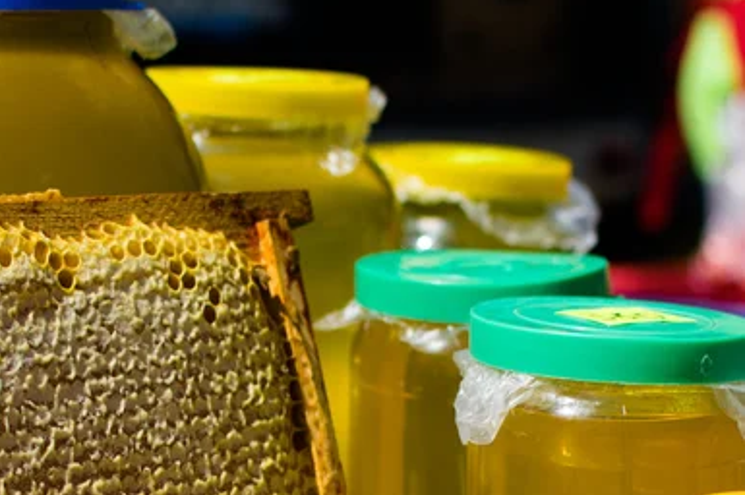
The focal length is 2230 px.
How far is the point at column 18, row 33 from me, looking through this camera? ~0.692 meters
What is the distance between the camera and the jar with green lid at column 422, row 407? ~0.746 meters
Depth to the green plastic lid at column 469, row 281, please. ~0.734 meters
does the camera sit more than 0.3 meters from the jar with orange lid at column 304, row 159 yes
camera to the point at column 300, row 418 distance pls ~0.695 meters
